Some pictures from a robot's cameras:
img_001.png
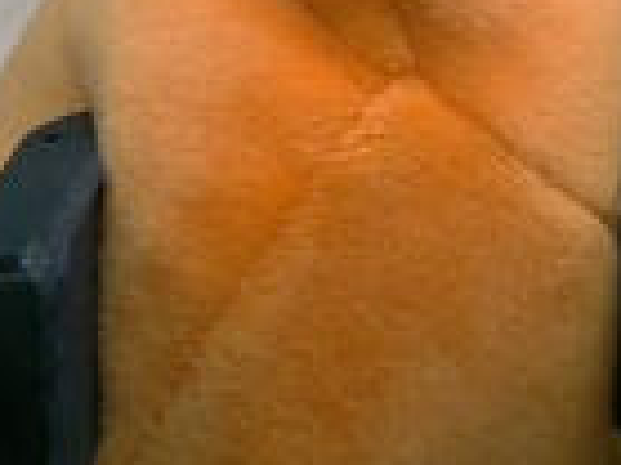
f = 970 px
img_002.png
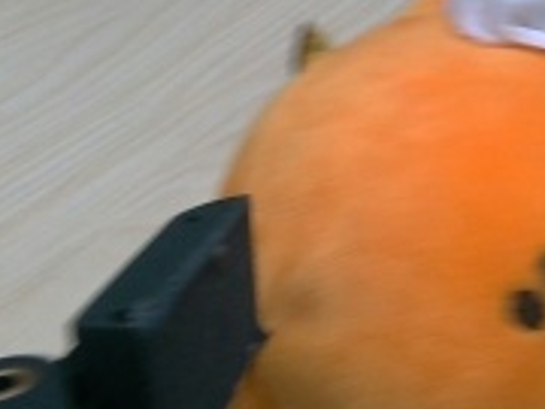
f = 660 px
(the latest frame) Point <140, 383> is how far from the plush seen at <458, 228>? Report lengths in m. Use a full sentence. distance from the plush seen at <458, 228> to point <140, 383> is roughly 0.045 meters
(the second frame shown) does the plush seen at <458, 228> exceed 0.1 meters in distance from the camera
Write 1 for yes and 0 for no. 0
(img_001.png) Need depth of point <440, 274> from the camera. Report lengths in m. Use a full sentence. The photo places point <440, 274> at a depth of 0.082 meters.
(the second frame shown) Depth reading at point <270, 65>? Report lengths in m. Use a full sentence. From the lens, point <270, 65> is about 0.319 meters away.
